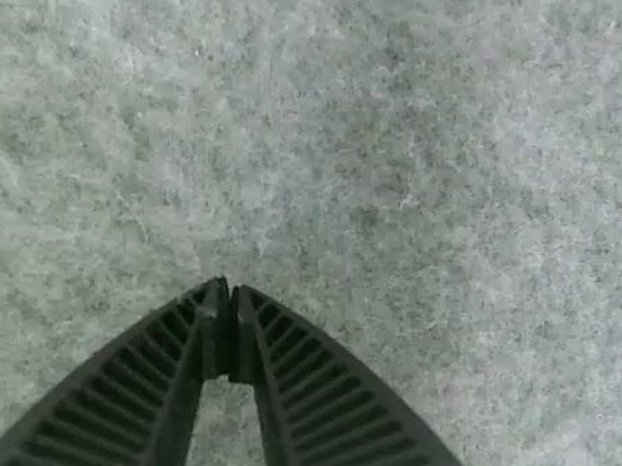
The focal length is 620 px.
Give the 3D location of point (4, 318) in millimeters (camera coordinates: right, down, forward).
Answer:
(-60, 17, 120)

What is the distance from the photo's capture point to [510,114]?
0.164m

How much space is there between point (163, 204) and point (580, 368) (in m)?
0.113

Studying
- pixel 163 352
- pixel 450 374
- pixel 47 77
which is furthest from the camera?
pixel 450 374

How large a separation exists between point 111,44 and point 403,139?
71 mm

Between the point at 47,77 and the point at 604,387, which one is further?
the point at 604,387

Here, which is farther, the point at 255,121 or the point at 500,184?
the point at 500,184

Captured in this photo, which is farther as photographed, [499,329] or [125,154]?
[499,329]

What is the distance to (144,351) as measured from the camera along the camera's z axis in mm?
104

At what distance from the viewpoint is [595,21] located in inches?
6.72

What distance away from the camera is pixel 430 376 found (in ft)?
0.504

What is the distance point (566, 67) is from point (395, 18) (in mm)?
52

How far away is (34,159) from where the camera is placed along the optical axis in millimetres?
122

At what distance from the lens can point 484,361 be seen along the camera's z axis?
0.158 metres

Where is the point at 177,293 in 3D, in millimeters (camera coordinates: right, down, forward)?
(-29, 13, 132)

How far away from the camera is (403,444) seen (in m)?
0.086

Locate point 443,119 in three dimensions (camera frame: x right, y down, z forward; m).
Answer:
(0.033, -0.028, 0.156)

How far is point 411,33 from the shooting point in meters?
0.154

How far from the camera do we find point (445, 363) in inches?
6.09

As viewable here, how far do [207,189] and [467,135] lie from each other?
6.8 centimetres

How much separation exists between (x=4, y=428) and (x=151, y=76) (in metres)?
0.077

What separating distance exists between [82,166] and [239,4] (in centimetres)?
5.1

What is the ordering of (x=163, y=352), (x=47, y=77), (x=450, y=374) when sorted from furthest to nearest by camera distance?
1. (x=450, y=374)
2. (x=47, y=77)
3. (x=163, y=352)
